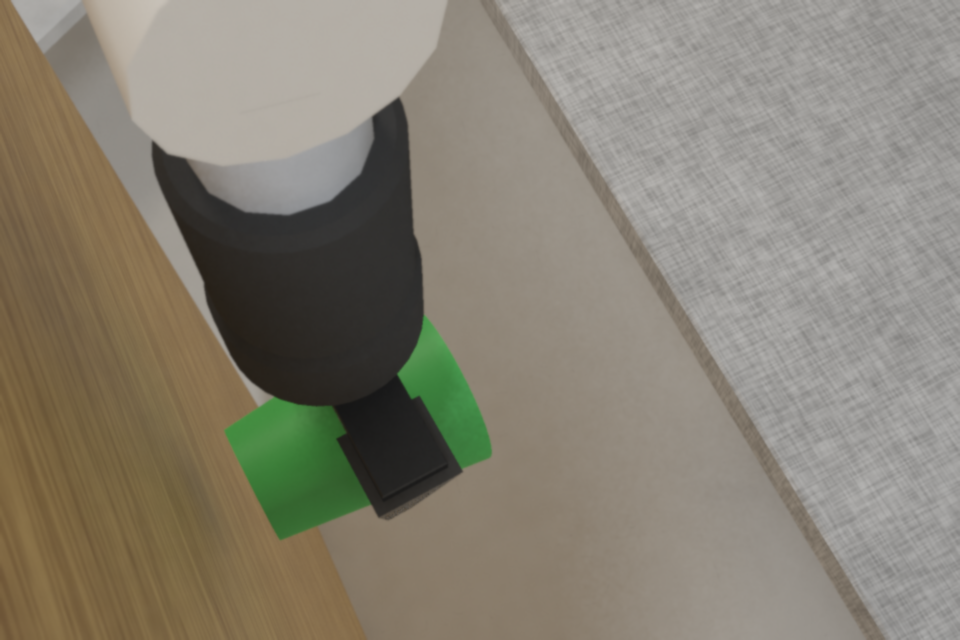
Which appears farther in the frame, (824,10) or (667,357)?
(667,357)

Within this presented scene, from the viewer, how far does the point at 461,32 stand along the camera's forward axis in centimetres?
166.0

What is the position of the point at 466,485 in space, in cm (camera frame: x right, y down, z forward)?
(-1.7, 20.5, 139.6)

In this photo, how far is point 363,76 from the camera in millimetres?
214

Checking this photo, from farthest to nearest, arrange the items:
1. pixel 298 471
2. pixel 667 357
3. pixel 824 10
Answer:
1. pixel 667 357
2. pixel 824 10
3. pixel 298 471

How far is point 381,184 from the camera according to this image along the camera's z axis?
271 mm

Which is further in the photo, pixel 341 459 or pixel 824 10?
pixel 824 10

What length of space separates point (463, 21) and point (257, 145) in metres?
1.51

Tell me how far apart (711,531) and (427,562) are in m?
0.35

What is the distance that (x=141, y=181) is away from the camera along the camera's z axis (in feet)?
5.15

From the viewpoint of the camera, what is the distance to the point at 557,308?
148.7cm

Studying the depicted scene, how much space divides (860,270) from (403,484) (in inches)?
15.21

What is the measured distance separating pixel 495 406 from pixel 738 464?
0.31 m

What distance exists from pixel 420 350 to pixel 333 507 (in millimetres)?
76

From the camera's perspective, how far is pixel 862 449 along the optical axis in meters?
0.61

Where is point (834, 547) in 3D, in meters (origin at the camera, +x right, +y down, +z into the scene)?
(0.184, 0.118, 0.587)

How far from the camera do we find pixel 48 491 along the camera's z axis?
0.25 m

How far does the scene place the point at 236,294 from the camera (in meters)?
0.29

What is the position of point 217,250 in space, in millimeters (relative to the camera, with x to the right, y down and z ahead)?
(-63, -17, 272)

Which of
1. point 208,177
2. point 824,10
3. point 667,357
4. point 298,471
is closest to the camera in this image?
point 208,177

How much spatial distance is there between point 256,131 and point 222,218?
57 millimetres

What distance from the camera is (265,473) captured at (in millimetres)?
465
